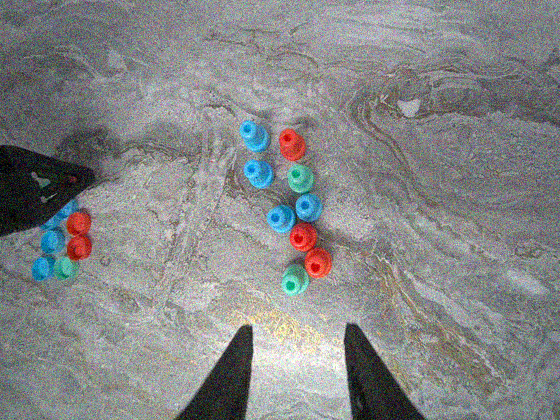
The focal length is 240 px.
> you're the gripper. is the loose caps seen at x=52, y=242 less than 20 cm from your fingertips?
no
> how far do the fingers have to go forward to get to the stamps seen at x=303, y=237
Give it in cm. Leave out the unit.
11.8
